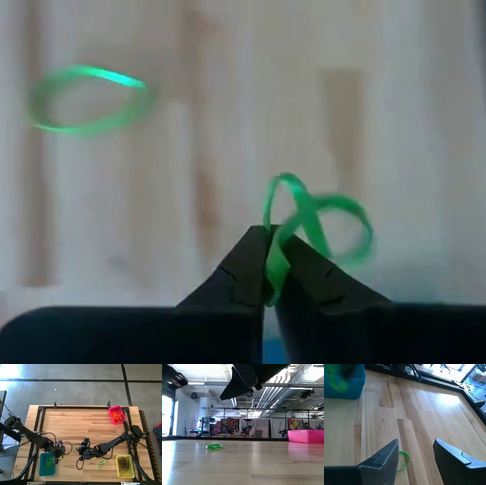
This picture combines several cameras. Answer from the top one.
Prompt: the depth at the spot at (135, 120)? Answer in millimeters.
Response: Around 213 mm

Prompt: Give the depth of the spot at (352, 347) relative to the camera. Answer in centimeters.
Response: Around 4.6 cm

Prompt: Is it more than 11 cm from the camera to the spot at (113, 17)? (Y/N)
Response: Y

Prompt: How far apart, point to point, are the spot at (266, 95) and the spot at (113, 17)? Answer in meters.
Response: Around 0.114 m

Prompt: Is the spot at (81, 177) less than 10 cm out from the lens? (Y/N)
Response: N

